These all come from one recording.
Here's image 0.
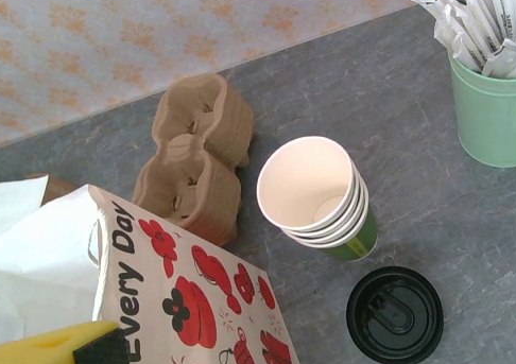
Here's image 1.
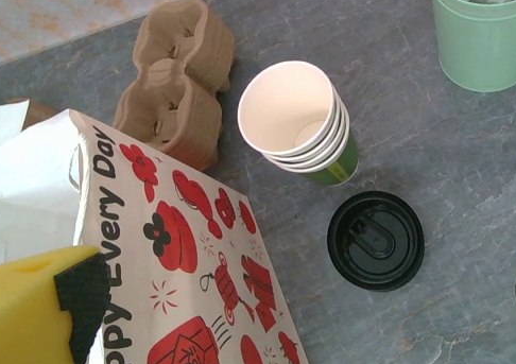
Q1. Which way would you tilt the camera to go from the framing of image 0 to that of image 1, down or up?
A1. down

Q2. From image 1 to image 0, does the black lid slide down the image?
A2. yes

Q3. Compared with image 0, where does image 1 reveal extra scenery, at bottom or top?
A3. bottom

